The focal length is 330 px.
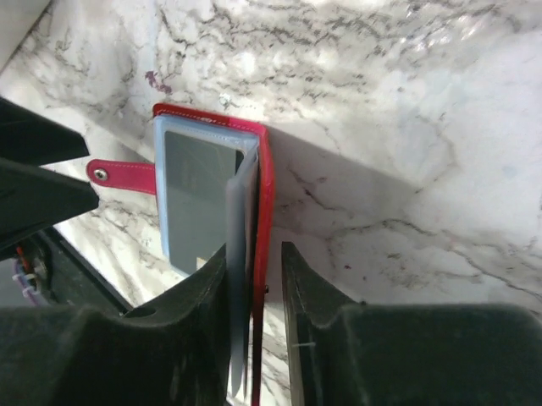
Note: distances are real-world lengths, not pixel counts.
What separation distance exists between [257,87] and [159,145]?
0.066 metres

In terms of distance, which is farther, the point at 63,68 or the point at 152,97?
the point at 63,68

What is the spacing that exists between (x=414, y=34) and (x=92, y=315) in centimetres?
12.1

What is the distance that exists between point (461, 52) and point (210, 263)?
0.107 m

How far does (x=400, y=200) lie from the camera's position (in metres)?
0.129

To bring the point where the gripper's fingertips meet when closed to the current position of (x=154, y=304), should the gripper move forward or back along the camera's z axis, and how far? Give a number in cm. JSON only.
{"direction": "back", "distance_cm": 6.9}

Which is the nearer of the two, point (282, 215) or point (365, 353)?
point (365, 353)

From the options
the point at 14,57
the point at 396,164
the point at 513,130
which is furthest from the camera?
the point at 14,57

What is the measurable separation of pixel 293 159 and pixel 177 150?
0.064 metres

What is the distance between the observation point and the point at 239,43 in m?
0.153

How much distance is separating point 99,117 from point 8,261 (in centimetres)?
44.2

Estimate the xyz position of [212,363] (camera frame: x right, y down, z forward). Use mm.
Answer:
(-16, 42, 89)

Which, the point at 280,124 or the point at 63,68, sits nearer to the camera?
the point at 280,124

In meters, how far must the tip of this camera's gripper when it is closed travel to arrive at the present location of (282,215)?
0.025

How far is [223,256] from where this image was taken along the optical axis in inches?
4.82

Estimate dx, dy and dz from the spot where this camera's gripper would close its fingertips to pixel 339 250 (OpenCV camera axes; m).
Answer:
(0.036, 0.001, 0.003)

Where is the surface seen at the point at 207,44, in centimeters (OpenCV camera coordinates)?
(-3.3, -8.0, 16.4)

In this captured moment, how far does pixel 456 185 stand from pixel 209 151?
10.7 centimetres

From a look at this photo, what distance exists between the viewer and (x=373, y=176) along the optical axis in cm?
13.3

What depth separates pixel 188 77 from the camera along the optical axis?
178 millimetres

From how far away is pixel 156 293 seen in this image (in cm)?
27.1

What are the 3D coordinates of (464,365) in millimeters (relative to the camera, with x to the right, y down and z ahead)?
(17, 15, 30)

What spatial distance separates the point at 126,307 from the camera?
0.322m

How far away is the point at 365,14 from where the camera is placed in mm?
117

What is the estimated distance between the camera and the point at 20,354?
0.101 ft

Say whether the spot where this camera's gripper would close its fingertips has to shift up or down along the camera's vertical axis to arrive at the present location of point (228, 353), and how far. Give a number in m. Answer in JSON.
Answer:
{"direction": "down", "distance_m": 0.032}

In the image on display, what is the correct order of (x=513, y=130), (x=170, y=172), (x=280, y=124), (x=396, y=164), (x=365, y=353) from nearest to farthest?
1. (x=365, y=353)
2. (x=513, y=130)
3. (x=396, y=164)
4. (x=280, y=124)
5. (x=170, y=172)
